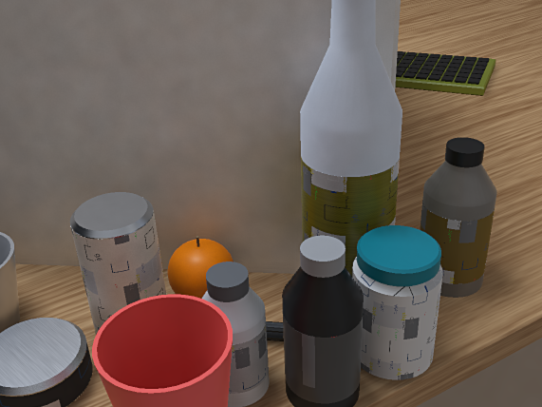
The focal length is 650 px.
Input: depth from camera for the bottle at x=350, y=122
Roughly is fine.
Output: approximately 46 cm
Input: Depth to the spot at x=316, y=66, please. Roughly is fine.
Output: approximately 52 cm
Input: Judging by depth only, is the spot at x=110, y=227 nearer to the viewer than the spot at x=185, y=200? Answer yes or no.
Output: yes
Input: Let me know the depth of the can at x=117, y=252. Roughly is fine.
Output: approximately 49 cm
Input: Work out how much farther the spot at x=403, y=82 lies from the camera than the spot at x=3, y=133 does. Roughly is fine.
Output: approximately 43 cm
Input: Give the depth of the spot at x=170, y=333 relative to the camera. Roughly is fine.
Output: approximately 46 cm
